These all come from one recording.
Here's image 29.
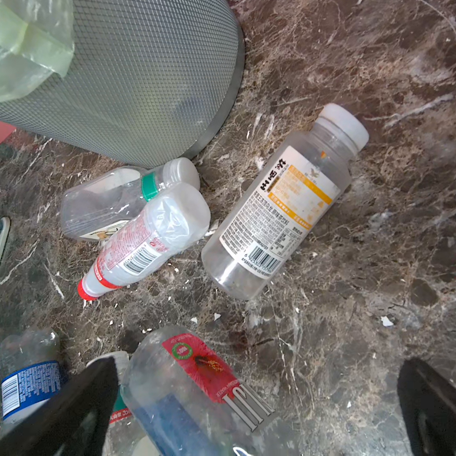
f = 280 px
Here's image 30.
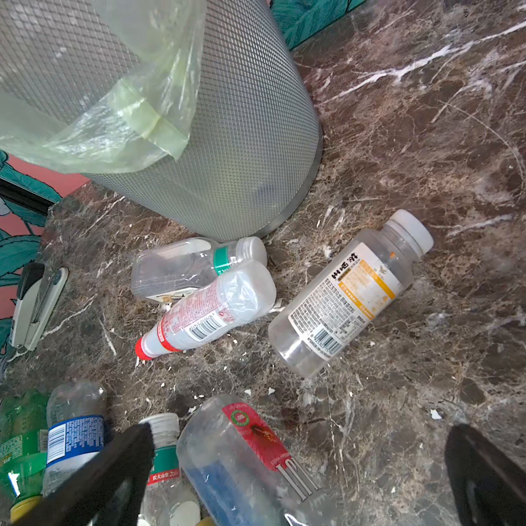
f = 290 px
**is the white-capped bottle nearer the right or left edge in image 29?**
Right.

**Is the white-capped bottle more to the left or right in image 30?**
Left.

